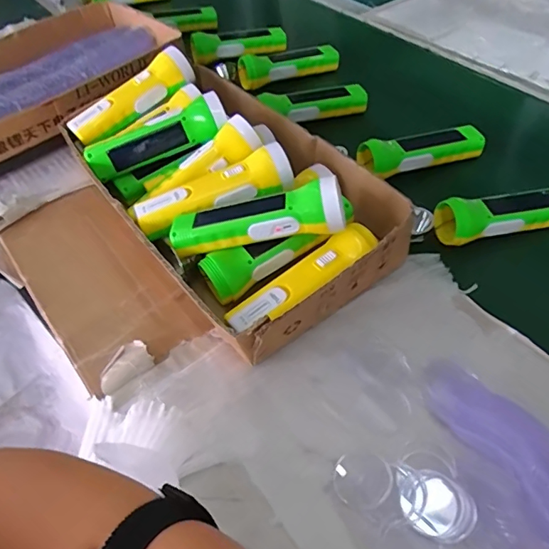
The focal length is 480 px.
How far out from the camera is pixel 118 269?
52.7cm

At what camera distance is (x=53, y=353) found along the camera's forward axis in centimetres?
99.4

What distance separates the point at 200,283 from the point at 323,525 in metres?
0.25

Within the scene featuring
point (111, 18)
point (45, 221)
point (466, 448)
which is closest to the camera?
point (466, 448)

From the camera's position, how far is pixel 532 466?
1.145ft

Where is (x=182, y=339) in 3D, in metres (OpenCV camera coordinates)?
(-0.089, 0.063, 0.464)

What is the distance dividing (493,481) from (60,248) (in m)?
0.49

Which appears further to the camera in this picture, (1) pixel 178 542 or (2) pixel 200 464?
(2) pixel 200 464

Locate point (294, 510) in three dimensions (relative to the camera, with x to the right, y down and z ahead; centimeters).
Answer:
(1.5, 17.8, 36.1)

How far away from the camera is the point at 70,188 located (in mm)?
619

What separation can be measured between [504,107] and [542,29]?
0.525ft

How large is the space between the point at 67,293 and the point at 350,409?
0.32m

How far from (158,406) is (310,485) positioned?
0.14 metres

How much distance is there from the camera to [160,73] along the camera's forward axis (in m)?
0.59

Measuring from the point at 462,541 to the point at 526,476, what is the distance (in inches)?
2.60

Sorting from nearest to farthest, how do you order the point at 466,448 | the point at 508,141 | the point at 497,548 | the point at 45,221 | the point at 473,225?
the point at 497,548, the point at 466,448, the point at 473,225, the point at 45,221, the point at 508,141

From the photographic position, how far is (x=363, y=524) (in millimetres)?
355

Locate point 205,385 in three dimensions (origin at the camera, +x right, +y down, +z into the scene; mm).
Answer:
(-62, 100, 431)

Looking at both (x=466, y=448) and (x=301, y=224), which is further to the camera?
(x=301, y=224)

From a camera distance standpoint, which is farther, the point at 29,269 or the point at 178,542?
the point at 29,269

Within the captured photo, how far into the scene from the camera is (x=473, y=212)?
511mm

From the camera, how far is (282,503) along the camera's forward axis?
363 millimetres

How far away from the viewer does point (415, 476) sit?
0.36 m
